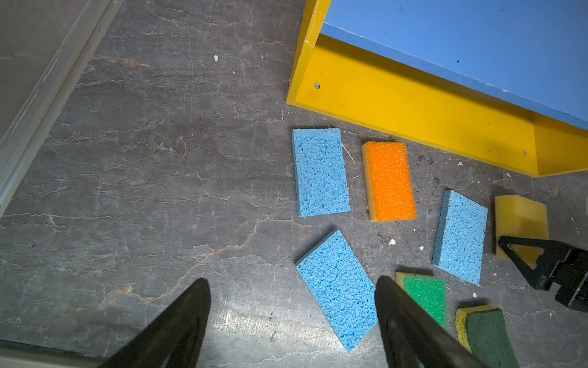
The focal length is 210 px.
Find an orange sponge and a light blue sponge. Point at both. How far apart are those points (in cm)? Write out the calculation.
Orange sponge: pixel (390, 196), depth ≈ 30.9 cm
Light blue sponge: pixel (462, 221), depth ≈ 33.3 cm
Difference in the image plane ≈ 13.5 cm
Depth difference = 33.3 − 30.9 = 2.4 cm
Total distance = √(difference in the image plane² + depth difference²) = √(13.5² + 2.4²) = 13.7 cm
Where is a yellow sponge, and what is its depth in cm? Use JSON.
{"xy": [521, 215], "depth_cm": 34.1}
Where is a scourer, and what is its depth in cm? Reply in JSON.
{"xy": [425, 288], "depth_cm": 29.2}
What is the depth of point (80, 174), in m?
0.251
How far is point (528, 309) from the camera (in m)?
0.342
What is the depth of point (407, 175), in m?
0.322
